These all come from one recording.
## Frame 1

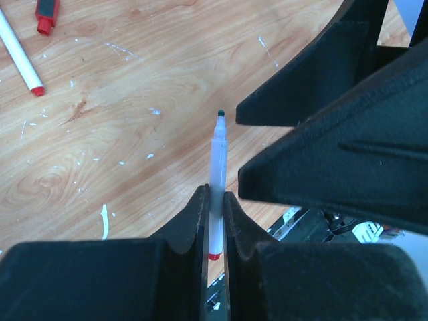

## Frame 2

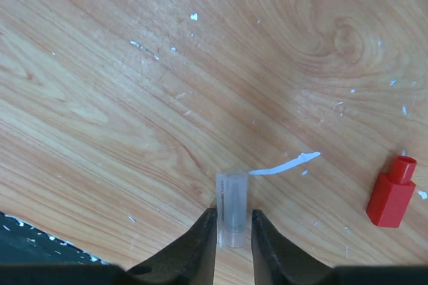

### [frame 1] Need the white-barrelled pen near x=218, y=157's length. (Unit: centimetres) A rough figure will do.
That's around 9 centimetres.

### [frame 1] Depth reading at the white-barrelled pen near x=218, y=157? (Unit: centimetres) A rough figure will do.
Roughly 14 centimetres from the viewpoint.

